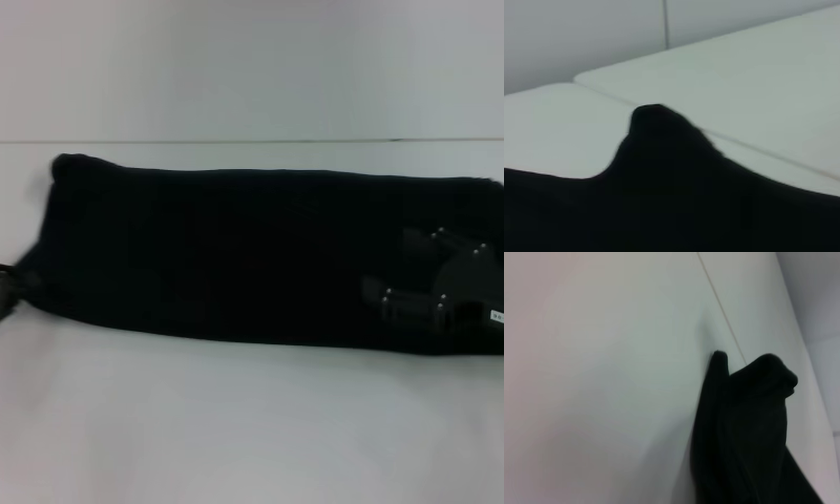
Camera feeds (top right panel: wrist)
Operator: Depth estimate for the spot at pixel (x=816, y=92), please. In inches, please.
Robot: 28.1 in.
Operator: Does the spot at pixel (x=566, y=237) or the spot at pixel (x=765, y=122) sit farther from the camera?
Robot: The spot at pixel (x=765, y=122).
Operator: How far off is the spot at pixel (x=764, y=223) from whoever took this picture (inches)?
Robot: 17.8 in.
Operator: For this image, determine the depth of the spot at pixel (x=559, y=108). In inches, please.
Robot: 28.5 in.
